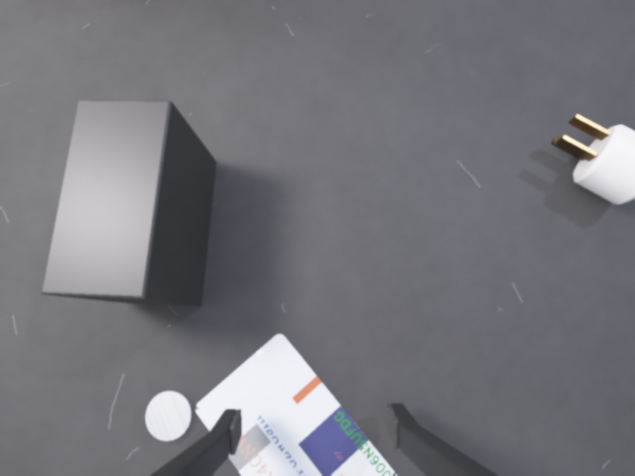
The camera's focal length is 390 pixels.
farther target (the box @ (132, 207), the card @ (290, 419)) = card
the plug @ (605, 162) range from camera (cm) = 17.7
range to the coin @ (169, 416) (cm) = 18.6
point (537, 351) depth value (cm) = 18.5
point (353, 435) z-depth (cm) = 18.1
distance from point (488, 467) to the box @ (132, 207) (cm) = 18.6
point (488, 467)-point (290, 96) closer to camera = point (488, 467)
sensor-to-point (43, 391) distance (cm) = 19.3
